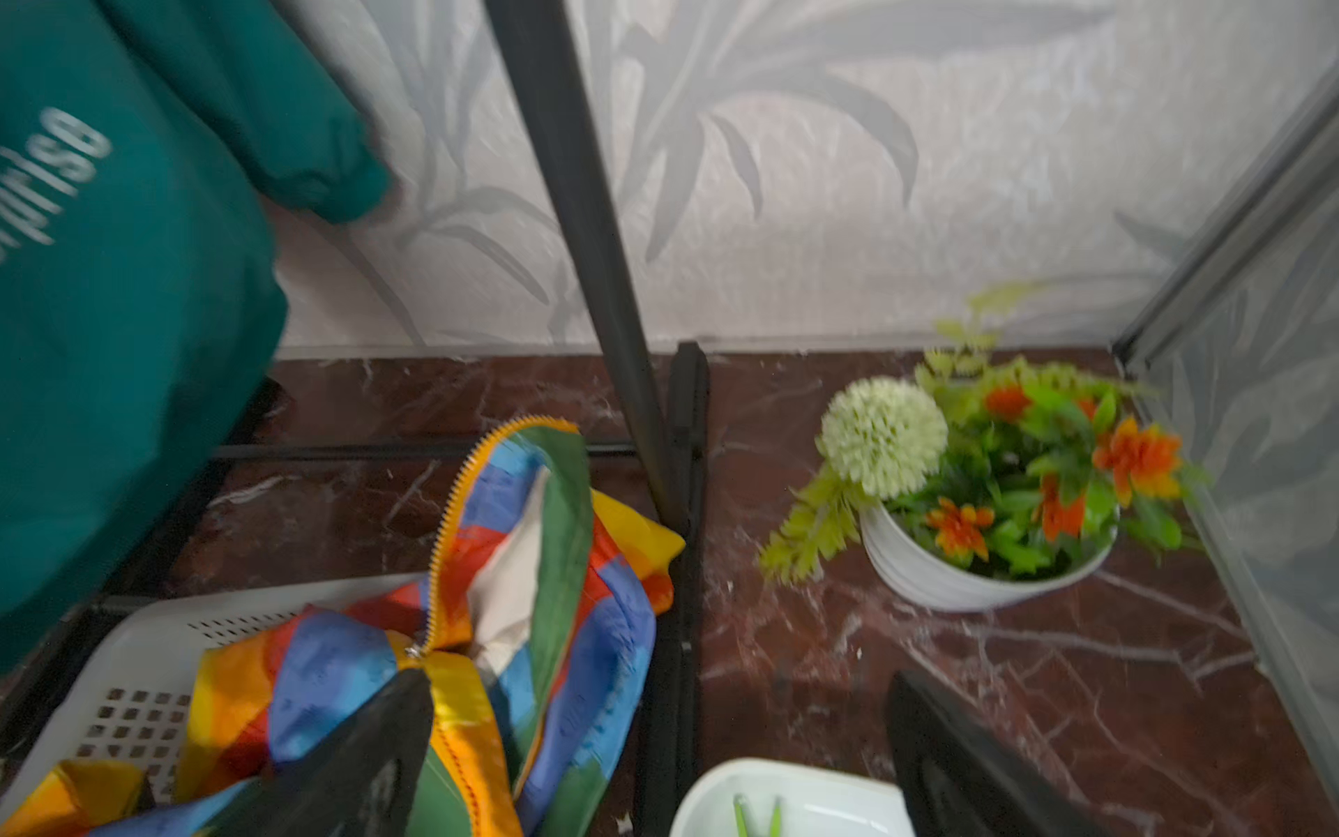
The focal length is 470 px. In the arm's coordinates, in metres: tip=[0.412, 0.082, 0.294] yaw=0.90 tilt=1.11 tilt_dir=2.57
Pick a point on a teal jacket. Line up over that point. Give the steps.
Teal jacket: pixel (169, 102)
Where the gripper would land: (730, 758)
Error right in the picture: about -0.273 m
Error up in the picture: about 0.273 m
Picture right, in the arm's axes = (cos(yaw), sin(yaw)) = (cos(0.90), sin(0.90)) = (0.622, 0.783)
Picture up, in the arm's axes = (-sin(yaw), cos(yaw)) = (-0.783, 0.622)
Move = error right * picture right + error up * picture up = -0.273 * (0.622, 0.783) + 0.273 * (-0.783, 0.622) = (-0.384, -0.044) m
Target = tip + move = (0.412, 0.082) + (-0.384, -0.044) = (0.028, 0.038) m
Distance to move = sqrt((-0.384)^2 + (-0.044)^2) = 0.387 m
Lined up before moving (within 0.02 m)? 0.387 >= 0.02, so no
